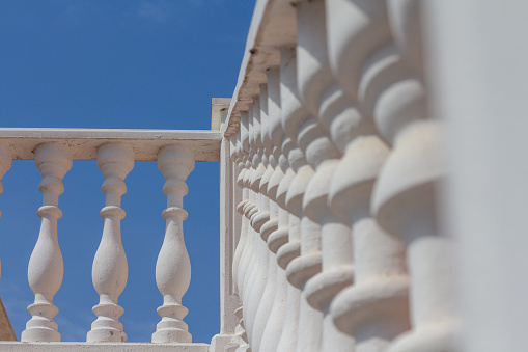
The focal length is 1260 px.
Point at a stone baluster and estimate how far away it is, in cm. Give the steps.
Location: (258, 243)
Opposite edges: (252, 347), (258, 98)
Span in the image = sqrt((258 - 252)^2 + (347 - 98)^2) = 249 px
True span ≈ 63.0 cm
Depth = focal length * true span / span in the image = 1260 * 63.0 / 249 = 318.8 cm
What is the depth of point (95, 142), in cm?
419.5
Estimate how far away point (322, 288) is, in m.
2.51
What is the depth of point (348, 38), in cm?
232.4
